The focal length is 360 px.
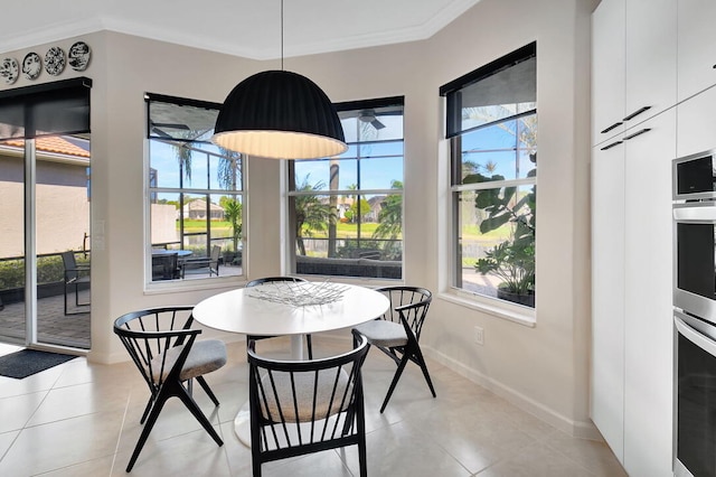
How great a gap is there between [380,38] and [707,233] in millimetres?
3080

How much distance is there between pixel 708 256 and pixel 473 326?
182 cm

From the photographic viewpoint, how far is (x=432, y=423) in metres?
2.25

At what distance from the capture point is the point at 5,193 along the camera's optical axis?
362cm

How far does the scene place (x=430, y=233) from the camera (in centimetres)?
330

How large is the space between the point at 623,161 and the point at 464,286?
1.66 meters

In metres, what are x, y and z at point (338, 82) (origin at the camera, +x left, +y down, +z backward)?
(0.20, -1.58, -3.62)

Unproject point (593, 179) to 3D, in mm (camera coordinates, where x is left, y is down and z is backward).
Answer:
(-1333, -332, -2023)

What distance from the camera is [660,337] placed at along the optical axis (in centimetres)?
139

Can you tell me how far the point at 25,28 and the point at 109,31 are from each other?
2.58ft

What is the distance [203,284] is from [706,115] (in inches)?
150

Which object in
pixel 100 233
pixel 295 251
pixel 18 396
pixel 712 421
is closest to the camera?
pixel 712 421

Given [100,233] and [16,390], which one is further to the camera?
[100,233]

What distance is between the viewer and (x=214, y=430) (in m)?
2.08

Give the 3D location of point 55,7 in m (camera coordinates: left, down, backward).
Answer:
(2.49, -1.90, -2.94)

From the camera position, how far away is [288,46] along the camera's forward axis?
3621 mm

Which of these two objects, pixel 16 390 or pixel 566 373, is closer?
pixel 566 373

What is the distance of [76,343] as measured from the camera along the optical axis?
3537 millimetres

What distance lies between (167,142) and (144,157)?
0.27 meters

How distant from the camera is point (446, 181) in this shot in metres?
3.19

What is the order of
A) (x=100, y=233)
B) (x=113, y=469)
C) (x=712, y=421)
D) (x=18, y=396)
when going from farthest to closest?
(x=100, y=233) → (x=18, y=396) → (x=113, y=469) → (x=712, y=421)

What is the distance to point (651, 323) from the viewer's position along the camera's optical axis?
1.45m

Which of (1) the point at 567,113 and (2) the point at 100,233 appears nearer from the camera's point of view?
(1) the point at 567,113
